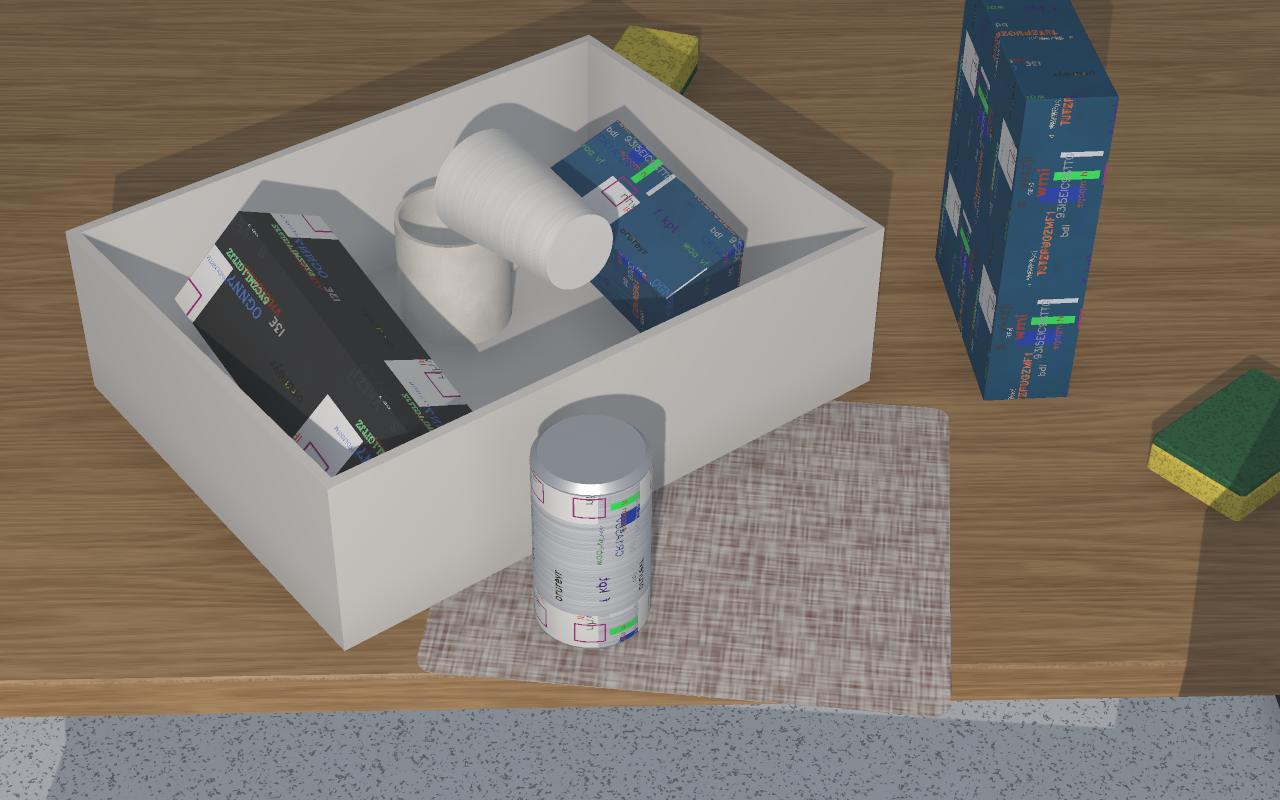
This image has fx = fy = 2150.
[request] From the camera, how far is the box located at x=1023, y=191?
a. 267 cm
b. 557 cm
c. 128 cm
d. 1162 cm
[reply] c
[request] Taking depth into account, what's the distance between the cup located at x=521, y=210 and the sponge located at x=1226, y=447?
a. 45 cm
b. 88 cm
[reply] a
[request] How far away from the viewer does the cup located at x=521, y=210 sit?
a. 65 cm
b. 130 cm
[reply] b
[request] What is the distance between the camera and the sponge located at x=1226, y=447?
a. 131 cm
b. 265 cm
[reply] a
[request] As seen in the photo, which lies farther from the camera: the spot at pixel x=616, y=217 or the spot at pixel x=366, y=561?
a. the spot at pixel x=366, y=561
b. the spot at pixel x=616, y=217
[reply] b
